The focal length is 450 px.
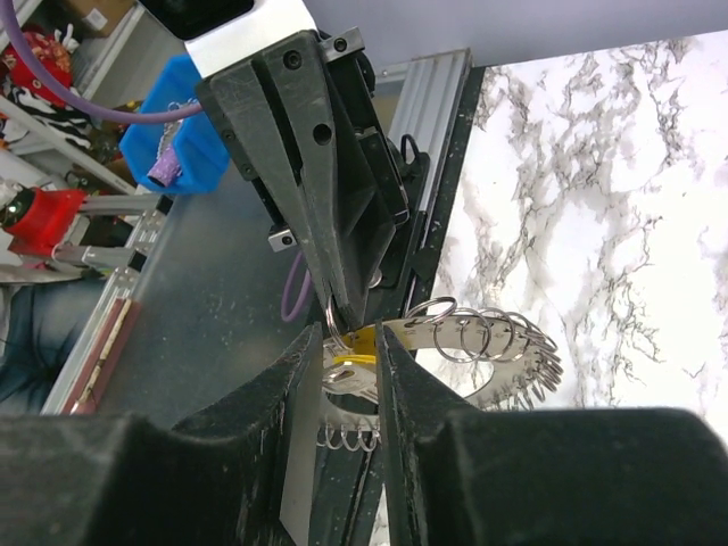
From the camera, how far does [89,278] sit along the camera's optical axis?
0.894 metres

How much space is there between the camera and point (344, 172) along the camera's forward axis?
0.215 metres

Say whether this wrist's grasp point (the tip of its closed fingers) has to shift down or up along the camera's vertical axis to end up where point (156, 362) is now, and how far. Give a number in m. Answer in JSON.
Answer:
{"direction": "down", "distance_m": 0.110}

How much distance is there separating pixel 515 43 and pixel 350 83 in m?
0.526

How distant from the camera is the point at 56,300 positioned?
89.3 centimetres

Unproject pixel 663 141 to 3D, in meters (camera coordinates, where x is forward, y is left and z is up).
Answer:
(0.472, -0.317, 0.143)

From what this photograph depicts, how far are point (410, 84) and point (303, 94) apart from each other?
1.816 feet

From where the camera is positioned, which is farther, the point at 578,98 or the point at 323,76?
the point at 578,98

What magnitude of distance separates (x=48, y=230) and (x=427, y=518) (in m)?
1.068

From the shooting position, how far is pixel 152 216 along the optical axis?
0.815m

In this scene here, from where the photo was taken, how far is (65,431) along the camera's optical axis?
3.3 cm

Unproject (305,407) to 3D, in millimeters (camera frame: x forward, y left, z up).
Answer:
(109, 15, -32)

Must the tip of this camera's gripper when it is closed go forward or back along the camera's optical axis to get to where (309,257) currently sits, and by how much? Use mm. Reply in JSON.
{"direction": "forward", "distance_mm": 31}

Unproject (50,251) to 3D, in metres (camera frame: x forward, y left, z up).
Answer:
(0.890, 0.638, 0.047)

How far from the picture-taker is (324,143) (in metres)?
0.189

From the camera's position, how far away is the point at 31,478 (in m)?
0.031

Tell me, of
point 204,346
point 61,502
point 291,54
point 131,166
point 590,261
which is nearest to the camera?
point 61,502

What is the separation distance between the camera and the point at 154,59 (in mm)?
2132

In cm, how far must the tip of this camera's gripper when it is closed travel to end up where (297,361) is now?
4.0

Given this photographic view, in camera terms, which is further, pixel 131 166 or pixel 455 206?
pixel 131 166

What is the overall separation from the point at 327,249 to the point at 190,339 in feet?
1.776

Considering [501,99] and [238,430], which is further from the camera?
[501,99]

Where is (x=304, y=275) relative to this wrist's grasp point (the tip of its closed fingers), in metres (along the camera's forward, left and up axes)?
(0.457, 0.079, 0.019)

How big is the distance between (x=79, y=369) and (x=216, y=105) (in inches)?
26.38

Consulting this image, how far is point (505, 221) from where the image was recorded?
0.513 m

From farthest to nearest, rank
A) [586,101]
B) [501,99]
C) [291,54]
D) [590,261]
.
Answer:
1. [501,99]
2. [586,101]
3. [590,261]
4. [291,54]
